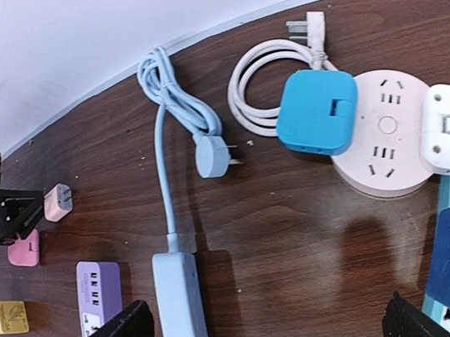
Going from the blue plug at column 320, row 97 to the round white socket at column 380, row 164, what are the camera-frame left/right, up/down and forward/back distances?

Right by 4.2 cm; down by 5.0 cm; back by 1.2 cm.

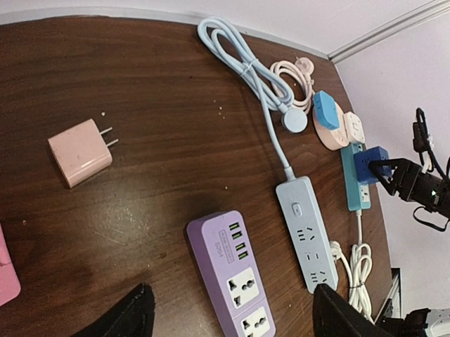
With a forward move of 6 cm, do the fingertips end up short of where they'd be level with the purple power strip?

Yes.

